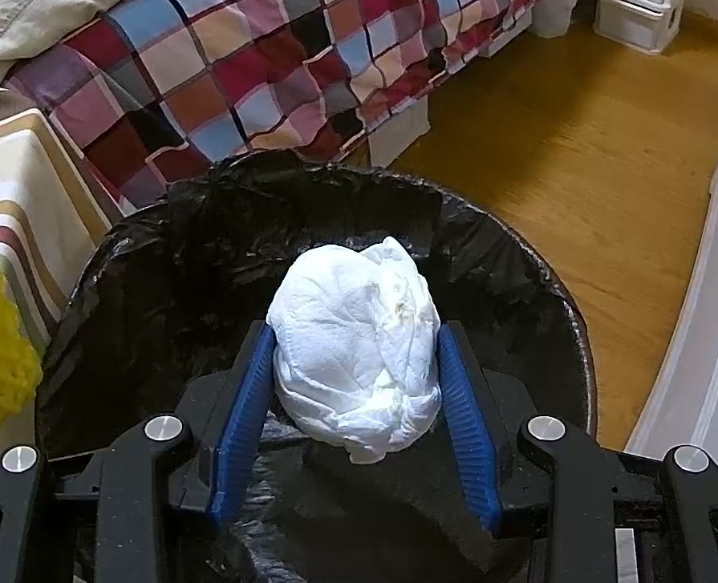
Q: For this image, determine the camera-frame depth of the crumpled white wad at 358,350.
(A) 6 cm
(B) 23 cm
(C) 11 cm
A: (C)
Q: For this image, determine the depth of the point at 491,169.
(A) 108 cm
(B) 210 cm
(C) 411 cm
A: (A)
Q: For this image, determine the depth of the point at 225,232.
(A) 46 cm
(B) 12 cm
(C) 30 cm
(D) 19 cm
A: (C)
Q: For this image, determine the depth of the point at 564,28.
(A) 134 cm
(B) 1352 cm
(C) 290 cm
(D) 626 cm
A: (A)
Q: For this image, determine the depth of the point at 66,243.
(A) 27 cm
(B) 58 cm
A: (A)
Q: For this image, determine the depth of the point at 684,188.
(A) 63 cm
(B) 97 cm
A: (B)
